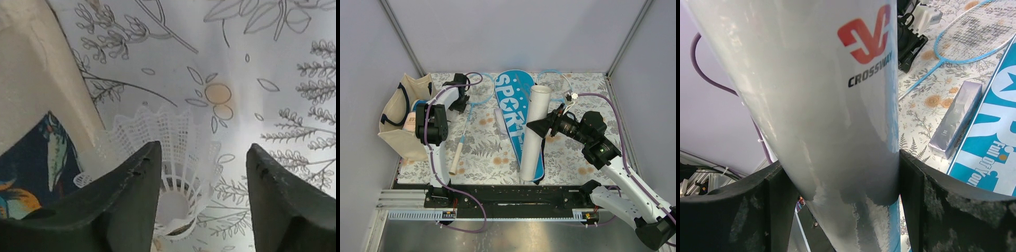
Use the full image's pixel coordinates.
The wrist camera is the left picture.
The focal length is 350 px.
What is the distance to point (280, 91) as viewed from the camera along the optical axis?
0.144 m

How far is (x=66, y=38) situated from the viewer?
0.583ft

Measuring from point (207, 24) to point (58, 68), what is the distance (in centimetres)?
8.7

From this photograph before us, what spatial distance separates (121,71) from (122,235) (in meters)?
0.107

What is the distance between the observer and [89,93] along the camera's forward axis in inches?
7.63

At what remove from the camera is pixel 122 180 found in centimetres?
10.0

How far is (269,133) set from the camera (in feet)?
0.521

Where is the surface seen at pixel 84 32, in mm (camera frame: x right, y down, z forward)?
(-40, -45, 171)

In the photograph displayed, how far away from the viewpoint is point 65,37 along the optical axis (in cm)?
17.7

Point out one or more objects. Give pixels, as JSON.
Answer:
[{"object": "white shuttlecock", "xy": [174, 154]}]

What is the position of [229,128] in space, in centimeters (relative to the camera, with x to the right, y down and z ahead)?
(3.0, 0.1, 16.7)

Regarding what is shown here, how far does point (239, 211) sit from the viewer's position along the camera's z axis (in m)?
0.200

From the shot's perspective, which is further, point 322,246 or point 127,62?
point 127,62

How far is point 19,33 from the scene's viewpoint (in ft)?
0.572

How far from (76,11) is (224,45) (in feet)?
0.240

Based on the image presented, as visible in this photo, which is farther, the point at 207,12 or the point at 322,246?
the point at 207,12

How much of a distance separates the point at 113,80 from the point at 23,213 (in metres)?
0.074

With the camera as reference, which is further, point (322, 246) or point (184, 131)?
point (184, 131)
